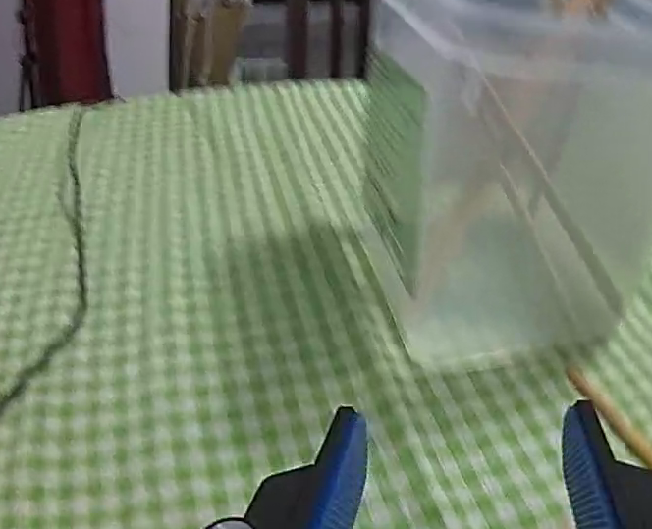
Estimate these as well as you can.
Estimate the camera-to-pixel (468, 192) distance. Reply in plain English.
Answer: The camera sees pixel (468, 192) at a depth of 0.213m.
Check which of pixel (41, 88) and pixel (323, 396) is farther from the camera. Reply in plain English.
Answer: Between pixel (41, 88) and pixel (323, 396), the one lying at greater depth is pixel (41, 88).
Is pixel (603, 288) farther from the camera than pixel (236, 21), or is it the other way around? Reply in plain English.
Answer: Of pixel (603, 288) and pixel (236, 21), the more distant from the viewpoint is pixel (236, 21).
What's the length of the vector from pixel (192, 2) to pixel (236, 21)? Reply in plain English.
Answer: The segment joining pixel (192, 2) and pixel (236, 21) has a length of 0.191m.
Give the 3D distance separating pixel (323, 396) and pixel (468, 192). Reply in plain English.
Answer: The segment joining pixel (323, 396) and pixel (468, 192) has a length of 0.119m.
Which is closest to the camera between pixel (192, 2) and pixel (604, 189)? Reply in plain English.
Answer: Of pixel (192, 2) and pixel (604, 189), nearest the camera position is pixel (604, 189).
